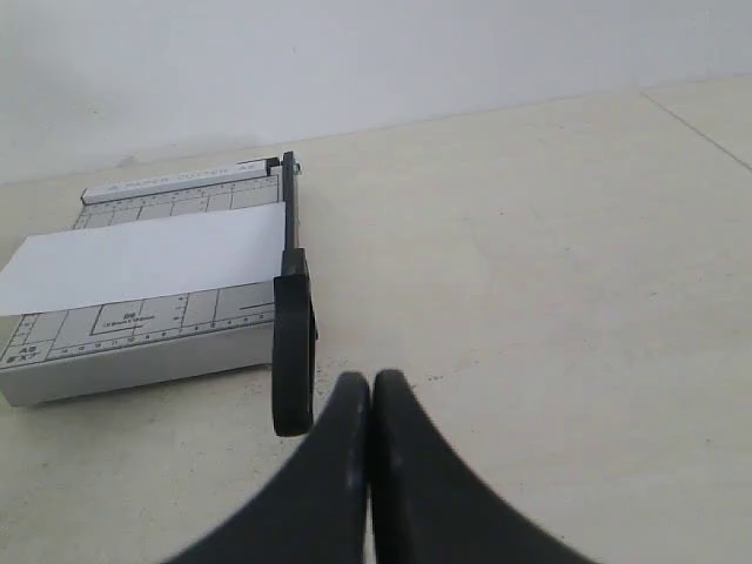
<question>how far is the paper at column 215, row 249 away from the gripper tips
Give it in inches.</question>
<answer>Around 13.2 in, I'd say.</answer>
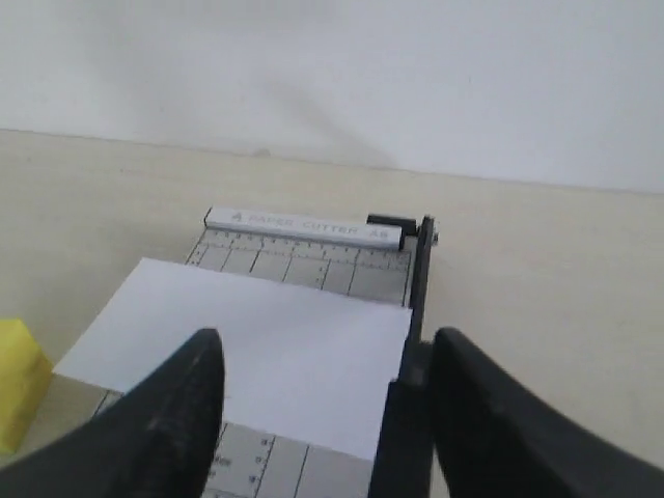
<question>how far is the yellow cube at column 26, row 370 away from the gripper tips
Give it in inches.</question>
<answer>Around 12.1 in, I'd say.</answer>
